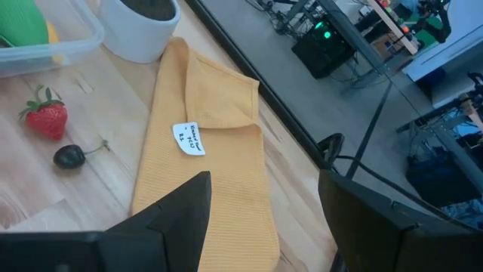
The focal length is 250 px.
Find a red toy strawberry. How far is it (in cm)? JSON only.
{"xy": [46, 117], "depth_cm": 22.8}
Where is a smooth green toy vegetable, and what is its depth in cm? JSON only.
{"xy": [24, 32], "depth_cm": 24.2}
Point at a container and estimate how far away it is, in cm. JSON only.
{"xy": [74, 26], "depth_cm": 32.3}
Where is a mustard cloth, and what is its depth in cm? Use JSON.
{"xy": [205, 94], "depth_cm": 37.3}
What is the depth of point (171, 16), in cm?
33.6
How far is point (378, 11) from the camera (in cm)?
244.8
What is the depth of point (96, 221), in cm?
23.3
